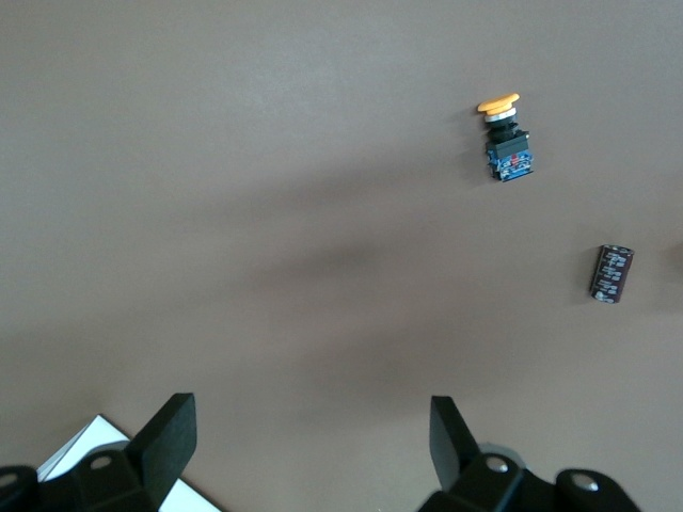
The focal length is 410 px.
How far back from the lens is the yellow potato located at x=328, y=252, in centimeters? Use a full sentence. I can't find the yellow potato in this picture.
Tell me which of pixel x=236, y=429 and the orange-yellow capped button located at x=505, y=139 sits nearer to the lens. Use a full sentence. Of pixel x=236, y=429 and the orange-yellow capped button located at x=505, y=139, nearest the camera position is the orange-yellow capped button located at x=505, y=139.
